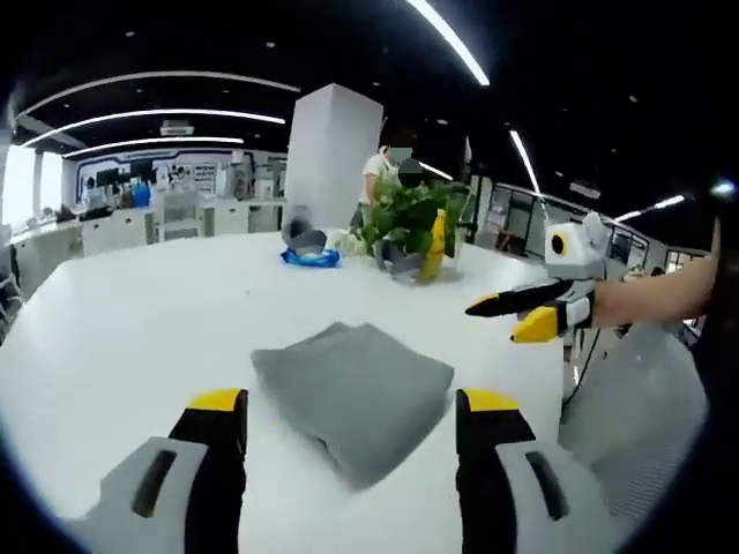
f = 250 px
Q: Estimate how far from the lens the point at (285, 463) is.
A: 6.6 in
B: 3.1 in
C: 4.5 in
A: A
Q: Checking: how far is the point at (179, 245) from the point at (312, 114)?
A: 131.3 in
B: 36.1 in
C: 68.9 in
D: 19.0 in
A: A
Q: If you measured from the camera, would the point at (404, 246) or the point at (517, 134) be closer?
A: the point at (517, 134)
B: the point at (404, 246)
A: B
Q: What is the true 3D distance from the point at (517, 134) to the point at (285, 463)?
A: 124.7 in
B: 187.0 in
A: B
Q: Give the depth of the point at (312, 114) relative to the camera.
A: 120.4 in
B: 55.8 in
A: A
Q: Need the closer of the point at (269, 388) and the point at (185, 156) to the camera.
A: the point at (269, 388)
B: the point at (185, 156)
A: A
